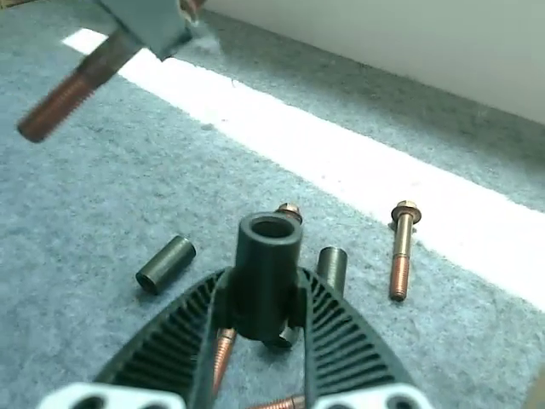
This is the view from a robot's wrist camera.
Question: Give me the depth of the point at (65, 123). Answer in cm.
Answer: Depth: 34.4 cm.

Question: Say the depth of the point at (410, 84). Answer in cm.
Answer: The point at (410, 84) sits about 43.3 cm away.

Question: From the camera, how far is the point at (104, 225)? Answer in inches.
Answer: Roughly 10.2 in.

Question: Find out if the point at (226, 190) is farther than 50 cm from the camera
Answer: no

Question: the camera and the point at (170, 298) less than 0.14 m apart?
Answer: no

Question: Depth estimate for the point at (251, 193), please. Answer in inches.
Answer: Roughly 11.4 in.

